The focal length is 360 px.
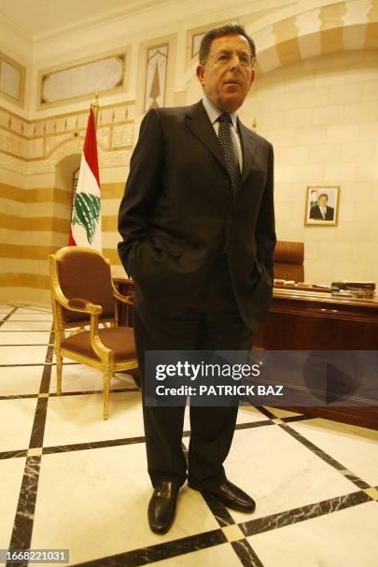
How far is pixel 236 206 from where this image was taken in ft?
3.92

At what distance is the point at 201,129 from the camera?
48.1 inches

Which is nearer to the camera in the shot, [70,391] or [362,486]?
[362,486]

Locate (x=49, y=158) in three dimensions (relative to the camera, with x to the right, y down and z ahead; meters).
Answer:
(-2.91, -2.62, 7.52)

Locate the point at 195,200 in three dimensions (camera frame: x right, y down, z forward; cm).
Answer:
(2, -27, 119)

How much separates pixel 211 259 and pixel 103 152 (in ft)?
20.9

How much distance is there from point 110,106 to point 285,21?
326 centimetres

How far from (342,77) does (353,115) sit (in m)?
0.63

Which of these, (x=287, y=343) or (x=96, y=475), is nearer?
(x=96, y=475)

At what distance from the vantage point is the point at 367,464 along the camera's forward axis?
1890 millimetres

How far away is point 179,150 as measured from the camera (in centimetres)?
119

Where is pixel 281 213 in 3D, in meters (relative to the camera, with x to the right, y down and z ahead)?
(1.52, -1.15, 5.90)

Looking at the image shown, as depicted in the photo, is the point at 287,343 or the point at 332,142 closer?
the point at 287,343

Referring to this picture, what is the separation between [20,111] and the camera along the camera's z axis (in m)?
7.53

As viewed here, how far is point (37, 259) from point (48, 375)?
5.33m

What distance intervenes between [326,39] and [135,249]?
5.79 meters

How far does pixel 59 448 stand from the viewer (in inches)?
73.0

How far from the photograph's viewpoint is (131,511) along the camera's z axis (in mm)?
1414

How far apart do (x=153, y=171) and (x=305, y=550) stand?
56.1 inches

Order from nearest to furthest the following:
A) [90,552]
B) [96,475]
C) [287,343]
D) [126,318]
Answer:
1. [90,552]
2. [96,475]
3. [287,343]
4. [126,318]

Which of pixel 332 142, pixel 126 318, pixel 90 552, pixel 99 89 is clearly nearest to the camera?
pixel 90 552

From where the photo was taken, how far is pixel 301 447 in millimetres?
2026

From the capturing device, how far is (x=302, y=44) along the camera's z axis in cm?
542
